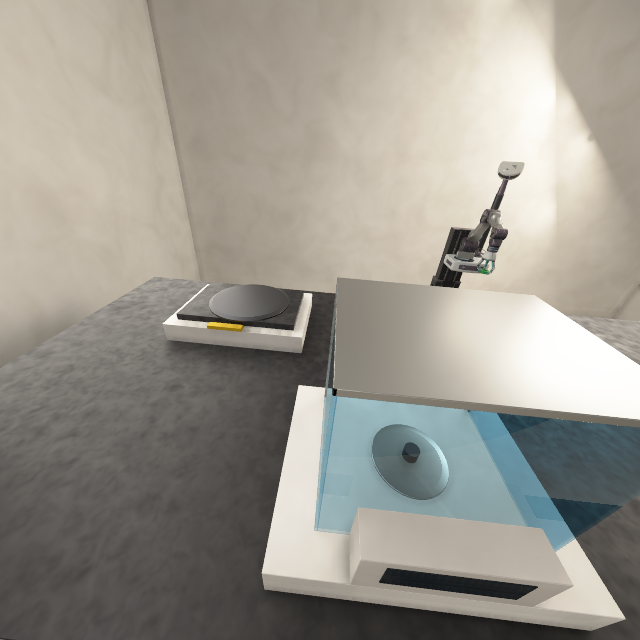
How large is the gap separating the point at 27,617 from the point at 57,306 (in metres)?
1.970

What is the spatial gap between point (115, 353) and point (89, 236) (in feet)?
4.738

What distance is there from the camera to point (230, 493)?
28.68 inches

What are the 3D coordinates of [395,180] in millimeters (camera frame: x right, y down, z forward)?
(876, -1619, 2931)

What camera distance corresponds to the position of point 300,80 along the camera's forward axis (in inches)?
100.11

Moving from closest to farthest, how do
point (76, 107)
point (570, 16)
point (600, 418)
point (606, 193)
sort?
point (600, 418), point (76, 107), point (570, 16), point (606, 193)

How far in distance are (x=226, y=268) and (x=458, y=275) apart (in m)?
2.969

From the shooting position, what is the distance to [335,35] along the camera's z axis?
2362mm

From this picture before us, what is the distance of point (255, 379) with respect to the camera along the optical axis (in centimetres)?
111.3

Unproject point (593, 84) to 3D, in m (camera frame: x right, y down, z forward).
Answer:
(2.603, -2.242, 2.404)

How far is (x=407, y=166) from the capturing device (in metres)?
2.852

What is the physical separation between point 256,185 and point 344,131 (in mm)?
1162

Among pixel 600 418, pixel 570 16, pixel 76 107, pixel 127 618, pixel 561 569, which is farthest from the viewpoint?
pixel 570 16

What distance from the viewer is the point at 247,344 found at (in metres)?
1.282

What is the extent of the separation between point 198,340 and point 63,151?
179.8 cm

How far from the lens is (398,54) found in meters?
2.396

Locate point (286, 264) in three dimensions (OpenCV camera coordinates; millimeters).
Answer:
(-472, -782, 3557)

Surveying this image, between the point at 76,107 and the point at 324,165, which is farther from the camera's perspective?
the point at 324,165

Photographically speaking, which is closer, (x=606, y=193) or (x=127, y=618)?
(x=127, y=618)

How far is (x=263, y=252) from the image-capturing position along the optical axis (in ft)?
11.454

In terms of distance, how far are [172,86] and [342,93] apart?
1.778 m

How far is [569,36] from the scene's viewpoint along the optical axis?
225.8 centimetres

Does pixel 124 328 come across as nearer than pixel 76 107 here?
Yes
